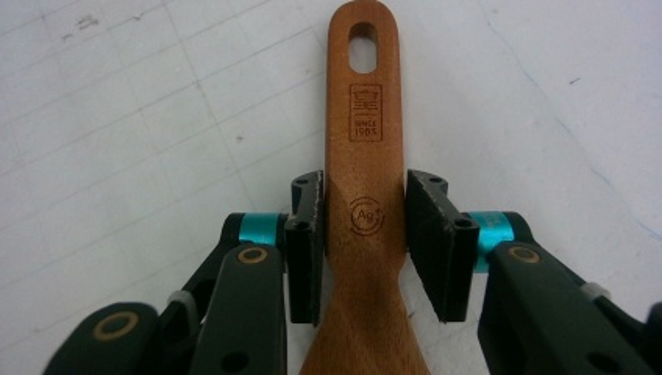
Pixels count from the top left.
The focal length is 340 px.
Between the wooden spatula at pixel <364, 194> and the surface at <605, 21>, the one closer to the camera is the wooden spatula at pixel <364, 194>.
Between the surface at <658, 155> and the surface at <21, 91>, the one closer to the camera is the surface at <658, 155>.
Relative to the camera, the surface at <628, 67> sits at a depth of 0.12 meters.
The distance from the camera to the surface at <439, 327> is 0.10 meters.
The distance between the lens and the surface at <167, 135> is 0.12 meters.
